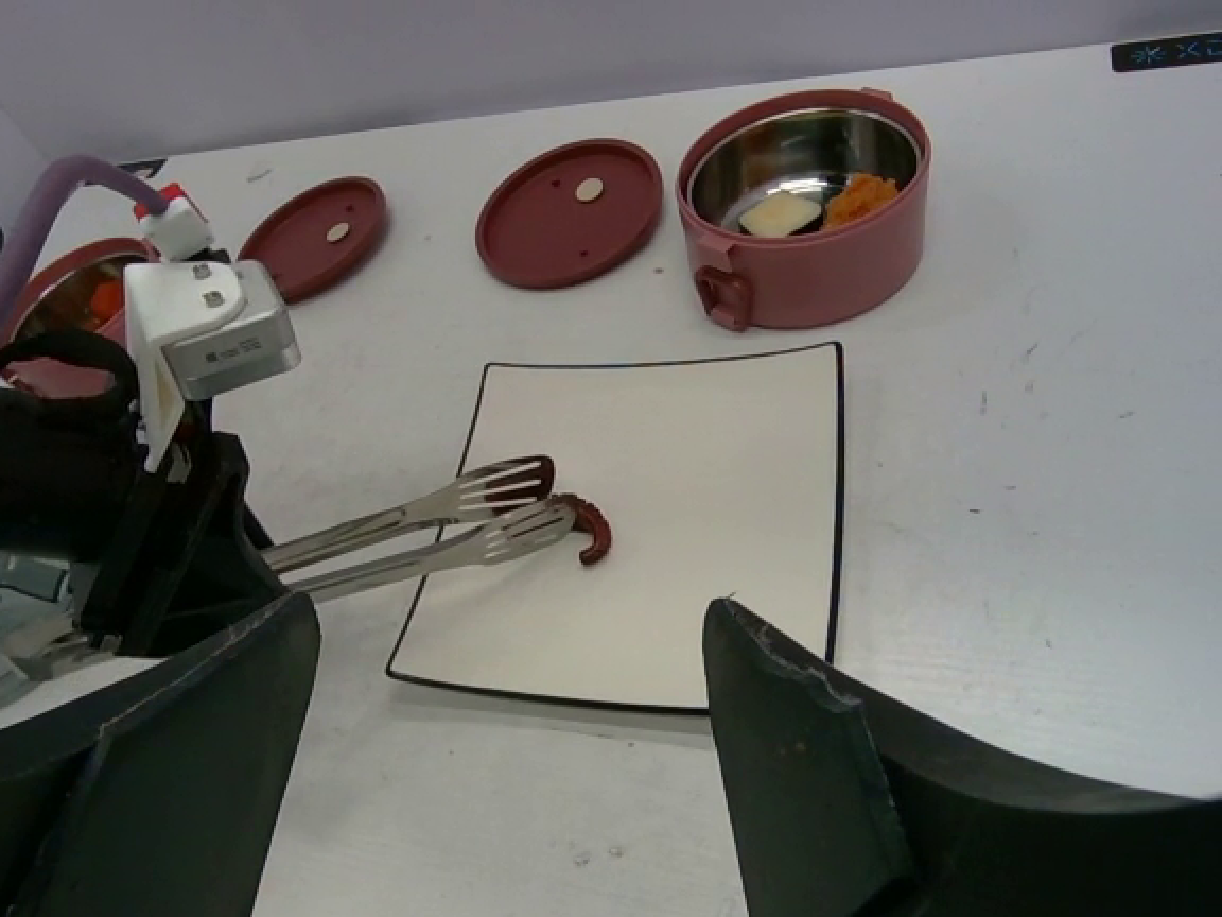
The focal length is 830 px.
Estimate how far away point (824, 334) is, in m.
0.493
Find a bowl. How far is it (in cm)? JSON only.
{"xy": [800, 143], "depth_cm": 53.5}
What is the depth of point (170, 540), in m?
0.313
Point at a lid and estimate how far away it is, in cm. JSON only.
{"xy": [573, 213], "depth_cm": 61.9}
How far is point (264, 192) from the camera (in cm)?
79.4
